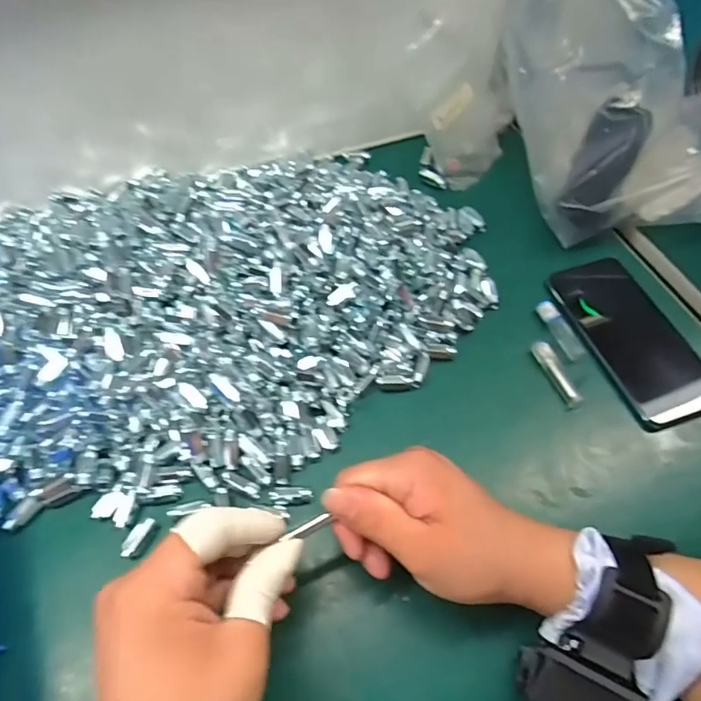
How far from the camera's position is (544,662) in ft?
0.86

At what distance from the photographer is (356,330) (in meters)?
0.40

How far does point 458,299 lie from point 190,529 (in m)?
0.28

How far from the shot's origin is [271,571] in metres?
0.26

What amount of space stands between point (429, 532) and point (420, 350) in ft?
0.55

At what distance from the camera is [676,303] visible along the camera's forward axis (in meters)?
0.44

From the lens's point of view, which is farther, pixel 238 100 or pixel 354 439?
pixel 238 100

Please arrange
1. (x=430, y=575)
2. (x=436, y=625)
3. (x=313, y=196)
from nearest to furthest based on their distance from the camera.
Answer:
(x=430, y=575) < (x=436, y=625) < (x=313, y=196)

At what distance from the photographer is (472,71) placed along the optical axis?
1.675ft

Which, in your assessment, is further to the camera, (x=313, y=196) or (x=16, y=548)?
(x=313, y=196)

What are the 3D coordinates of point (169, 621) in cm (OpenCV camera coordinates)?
(-7.7, 11.5, 21.7)

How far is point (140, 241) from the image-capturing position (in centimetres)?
41.0

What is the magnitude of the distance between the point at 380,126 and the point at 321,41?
100 mm

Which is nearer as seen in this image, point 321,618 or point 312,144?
point 321,618

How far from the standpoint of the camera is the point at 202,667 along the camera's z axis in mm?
216

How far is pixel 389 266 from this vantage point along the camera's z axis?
0.43 m

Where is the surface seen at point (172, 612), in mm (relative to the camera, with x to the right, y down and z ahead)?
(-77, 112, 219)

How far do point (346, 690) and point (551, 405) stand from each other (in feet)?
0.80

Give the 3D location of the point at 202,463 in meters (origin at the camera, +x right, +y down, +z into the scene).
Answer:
(-0.105, 0.081, 0.363)

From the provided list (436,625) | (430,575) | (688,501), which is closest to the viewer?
(430,575)

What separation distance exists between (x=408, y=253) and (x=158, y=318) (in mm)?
208

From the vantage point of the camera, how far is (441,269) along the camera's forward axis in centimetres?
44.4

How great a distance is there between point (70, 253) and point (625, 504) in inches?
18.22
